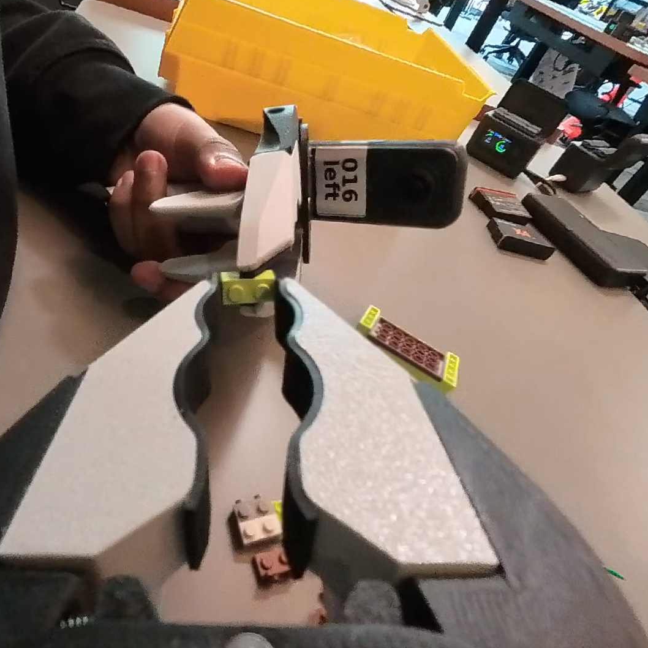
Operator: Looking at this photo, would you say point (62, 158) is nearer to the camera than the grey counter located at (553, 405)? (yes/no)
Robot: yes
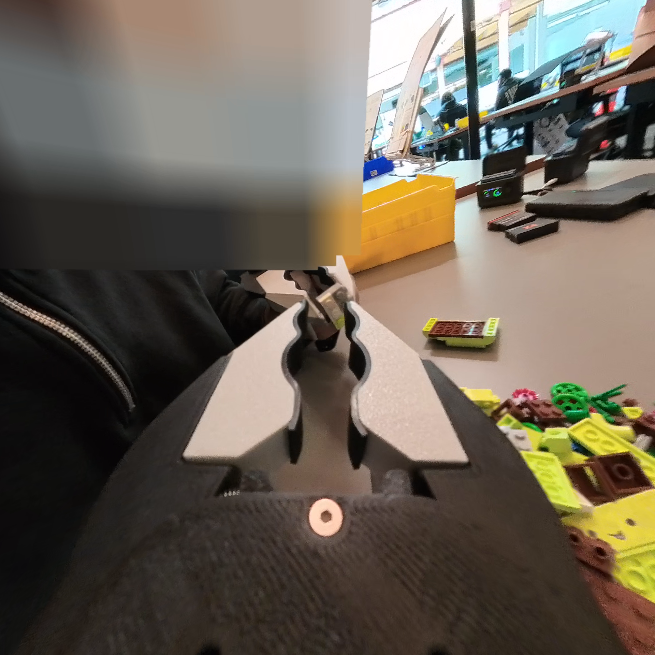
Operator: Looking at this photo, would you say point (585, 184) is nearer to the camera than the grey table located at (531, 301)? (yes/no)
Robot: no
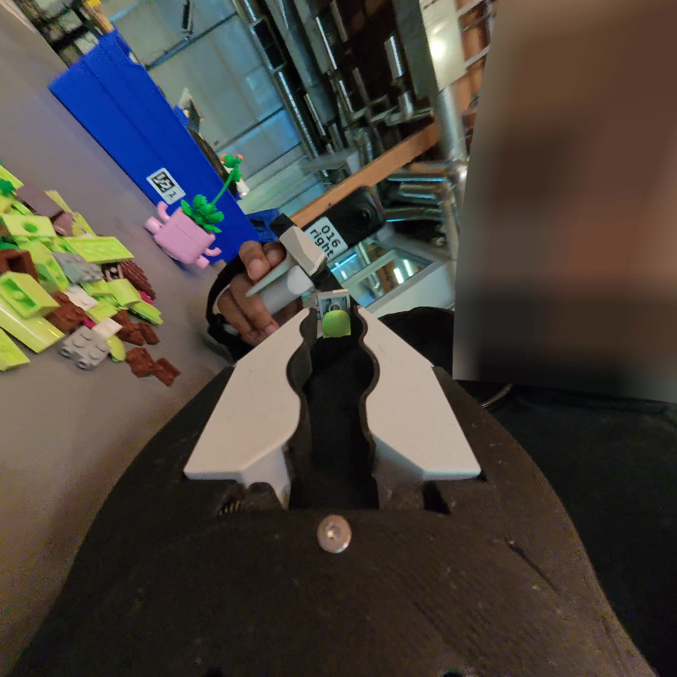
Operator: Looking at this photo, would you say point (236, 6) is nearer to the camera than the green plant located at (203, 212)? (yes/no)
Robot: no
